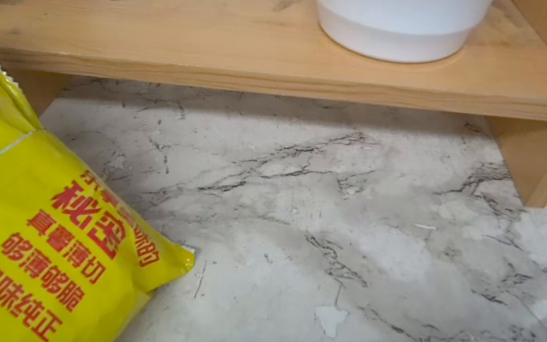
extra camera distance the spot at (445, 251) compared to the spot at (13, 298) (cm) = 9.2
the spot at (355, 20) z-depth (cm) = 20.5
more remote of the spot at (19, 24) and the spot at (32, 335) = spot at (19, 24)
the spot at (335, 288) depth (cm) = 20.6
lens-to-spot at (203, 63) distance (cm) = 20.8
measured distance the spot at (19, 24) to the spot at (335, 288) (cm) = 22.8
